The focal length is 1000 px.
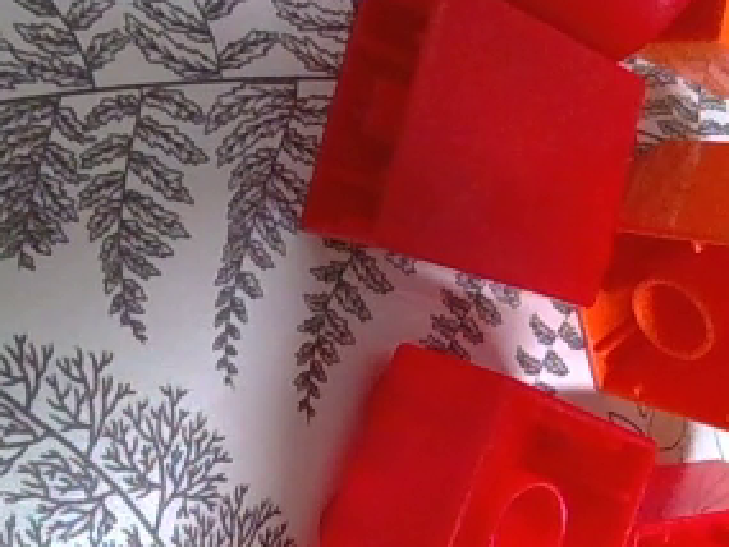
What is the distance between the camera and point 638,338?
0.150 meters

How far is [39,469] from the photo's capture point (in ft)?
0.343

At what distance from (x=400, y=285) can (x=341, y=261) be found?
10 millimetres

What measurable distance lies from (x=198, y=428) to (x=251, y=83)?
4.0cm

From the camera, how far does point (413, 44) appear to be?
10.9 centimetres

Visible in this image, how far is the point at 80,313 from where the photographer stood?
105mm

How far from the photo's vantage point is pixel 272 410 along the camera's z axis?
0.121 m

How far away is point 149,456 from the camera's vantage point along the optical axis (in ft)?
0.368

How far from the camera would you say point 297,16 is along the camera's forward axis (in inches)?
4.51

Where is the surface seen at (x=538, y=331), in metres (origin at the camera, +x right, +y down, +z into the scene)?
(0.026, 0.008, 0.147)

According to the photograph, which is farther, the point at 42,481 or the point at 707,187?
the point at 707,187

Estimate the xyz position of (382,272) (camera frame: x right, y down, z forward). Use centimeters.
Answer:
(0.2, 0.0, 12.8)

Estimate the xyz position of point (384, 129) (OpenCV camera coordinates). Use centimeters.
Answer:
(0.2, -1.6, 11.0)

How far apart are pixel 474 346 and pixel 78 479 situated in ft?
0.189

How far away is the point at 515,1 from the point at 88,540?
81mm

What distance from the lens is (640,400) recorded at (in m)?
0.151

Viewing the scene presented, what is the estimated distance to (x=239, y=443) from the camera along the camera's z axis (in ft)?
0.390

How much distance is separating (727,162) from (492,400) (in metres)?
0.058

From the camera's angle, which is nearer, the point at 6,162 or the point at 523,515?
the point at 6,162

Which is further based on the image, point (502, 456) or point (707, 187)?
point (707, 187)

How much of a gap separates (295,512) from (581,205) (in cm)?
5.2
